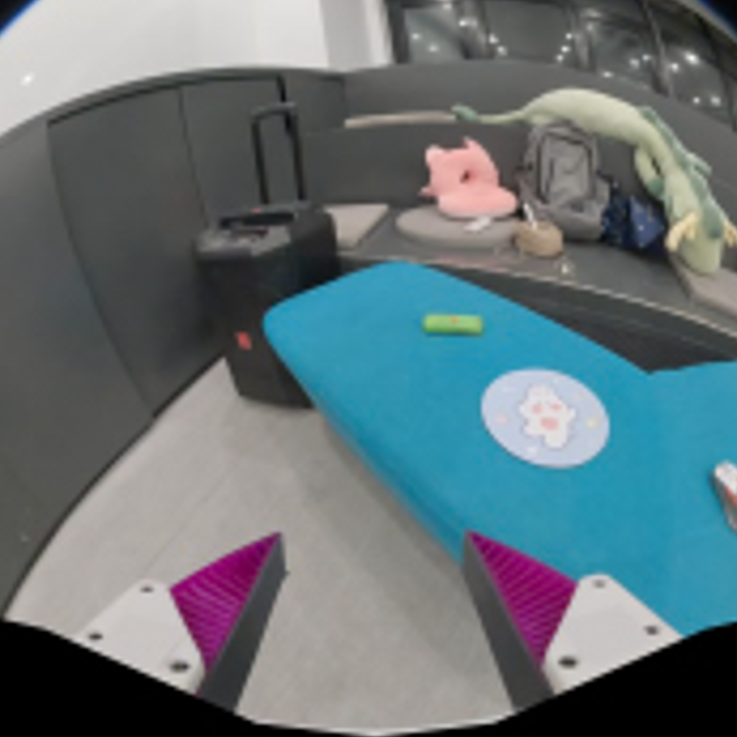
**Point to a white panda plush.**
I don't see any white panda plush in this image.

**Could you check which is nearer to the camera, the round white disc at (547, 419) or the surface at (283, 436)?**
Should be the round white disc at (547, 419).

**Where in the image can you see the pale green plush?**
(602, 129)

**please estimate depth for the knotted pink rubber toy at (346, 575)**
I can't answer that: there isn't a knotted pink rubber toy in the photo.

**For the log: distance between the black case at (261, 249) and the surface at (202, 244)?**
Straight line: 8.2 inches.

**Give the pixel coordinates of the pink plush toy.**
(462, 181)

